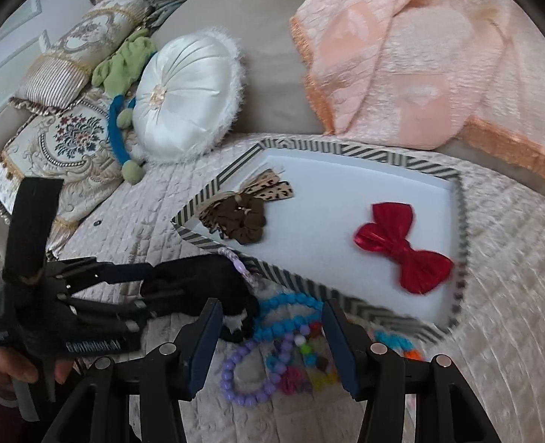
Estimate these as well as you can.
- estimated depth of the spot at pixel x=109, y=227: 38.3 cm
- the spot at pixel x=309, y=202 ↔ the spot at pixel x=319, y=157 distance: 9.7 cm
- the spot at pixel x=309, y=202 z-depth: 27.0 cm
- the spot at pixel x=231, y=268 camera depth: 18.3 cm
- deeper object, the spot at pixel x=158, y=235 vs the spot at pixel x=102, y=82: the spot at pixel x=102, y=82
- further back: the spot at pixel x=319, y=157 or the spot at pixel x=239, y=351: the spot at pixel x=319, y=157
